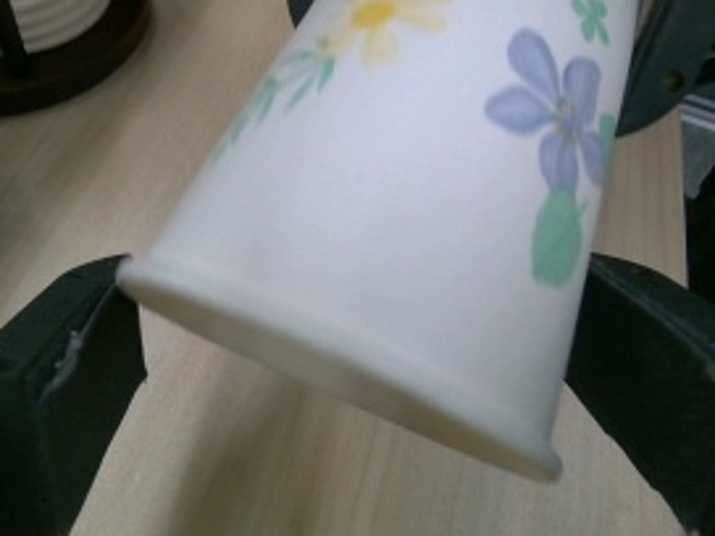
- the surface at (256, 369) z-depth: 6 inches.
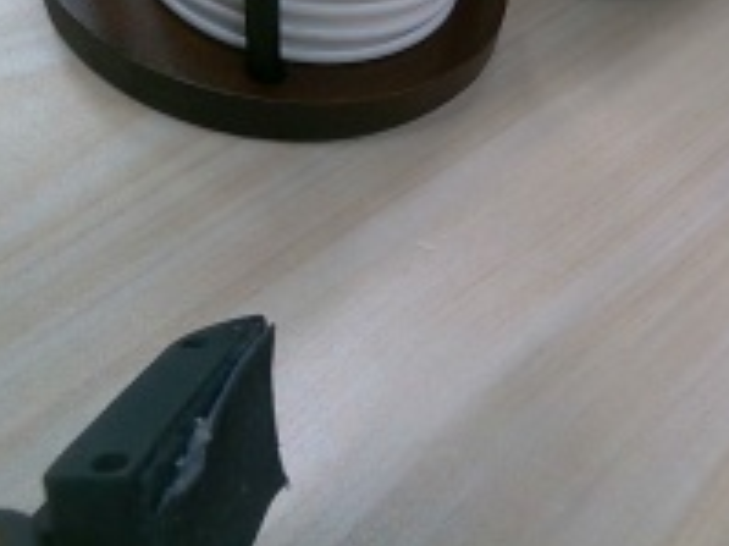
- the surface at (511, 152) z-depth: 7 inches.
